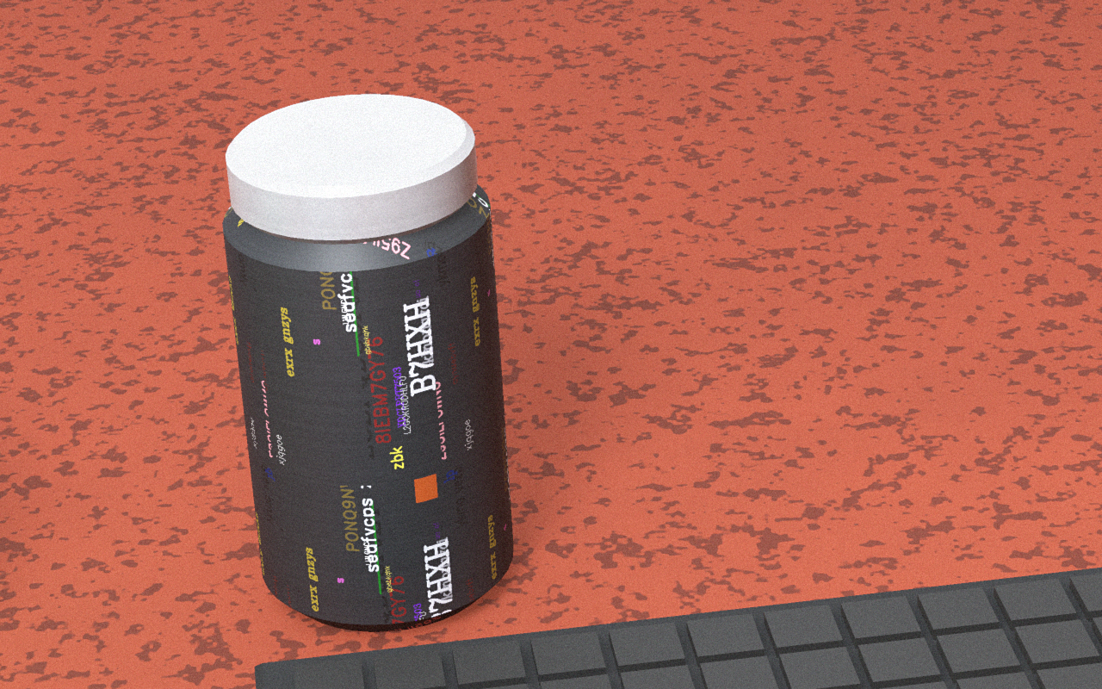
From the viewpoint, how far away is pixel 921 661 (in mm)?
686

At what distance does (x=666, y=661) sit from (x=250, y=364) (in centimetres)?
12.5

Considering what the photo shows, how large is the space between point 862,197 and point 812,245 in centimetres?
4.0

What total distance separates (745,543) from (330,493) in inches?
4.68

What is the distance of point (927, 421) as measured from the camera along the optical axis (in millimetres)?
825

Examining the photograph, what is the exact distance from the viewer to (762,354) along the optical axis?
0.867m

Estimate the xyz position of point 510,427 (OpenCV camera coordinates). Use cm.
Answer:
(-1.2, 2.4, 83.5)

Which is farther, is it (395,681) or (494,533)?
(494,533)

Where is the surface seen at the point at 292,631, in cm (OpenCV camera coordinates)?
(-6.6, 7.3, 74.4)

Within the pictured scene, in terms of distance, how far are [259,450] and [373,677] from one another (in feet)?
0.223

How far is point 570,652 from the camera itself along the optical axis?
69.8 centimetres

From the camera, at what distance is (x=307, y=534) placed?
28.62 inches

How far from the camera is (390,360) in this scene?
2.299 ft

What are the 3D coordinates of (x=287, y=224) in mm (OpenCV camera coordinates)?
(-62, -28, 690)

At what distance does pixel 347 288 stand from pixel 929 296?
0.858 feet

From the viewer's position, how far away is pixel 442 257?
2.286 feet

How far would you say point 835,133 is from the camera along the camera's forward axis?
1.011 meters

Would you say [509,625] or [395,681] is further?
[509,625]

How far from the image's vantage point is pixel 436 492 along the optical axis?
72.1 cm

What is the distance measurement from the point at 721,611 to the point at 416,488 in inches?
3.17

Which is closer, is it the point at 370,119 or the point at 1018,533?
the point at 370,119
